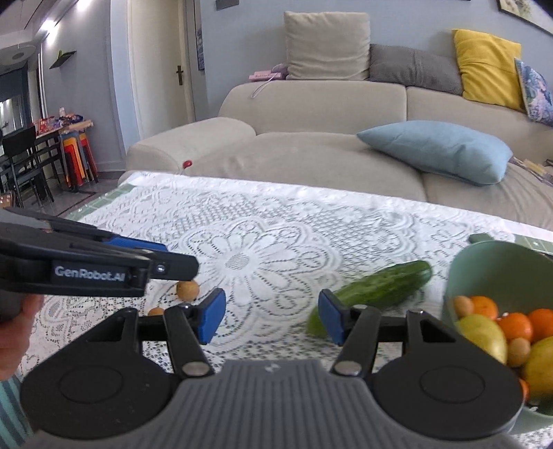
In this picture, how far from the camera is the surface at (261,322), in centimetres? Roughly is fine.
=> about 25 centimetres
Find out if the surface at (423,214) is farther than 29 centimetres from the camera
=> yes
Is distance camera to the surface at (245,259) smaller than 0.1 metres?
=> no
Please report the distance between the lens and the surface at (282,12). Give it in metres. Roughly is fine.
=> about 1.09 metres
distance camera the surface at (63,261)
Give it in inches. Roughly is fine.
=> about 3 inches
